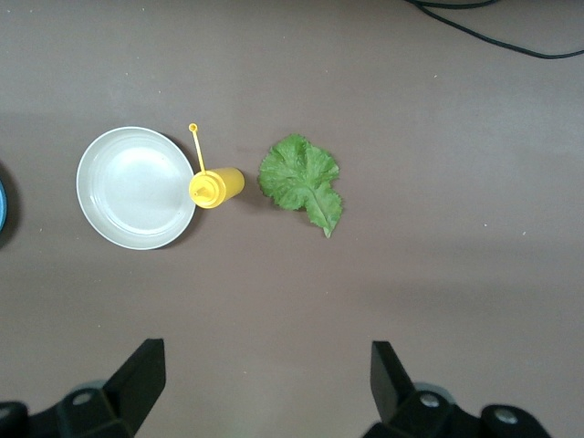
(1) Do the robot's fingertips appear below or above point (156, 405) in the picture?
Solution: Above.
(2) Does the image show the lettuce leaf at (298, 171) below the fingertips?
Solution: No.
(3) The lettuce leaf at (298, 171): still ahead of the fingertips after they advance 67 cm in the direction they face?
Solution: No.
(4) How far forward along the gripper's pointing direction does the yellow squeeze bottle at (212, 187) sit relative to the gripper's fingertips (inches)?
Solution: 10.9
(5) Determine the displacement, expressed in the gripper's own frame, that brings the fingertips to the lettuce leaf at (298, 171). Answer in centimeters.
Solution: 2.2 to the right, 9.1 up and 41.0 forward
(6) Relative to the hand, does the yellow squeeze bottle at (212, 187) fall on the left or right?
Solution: left
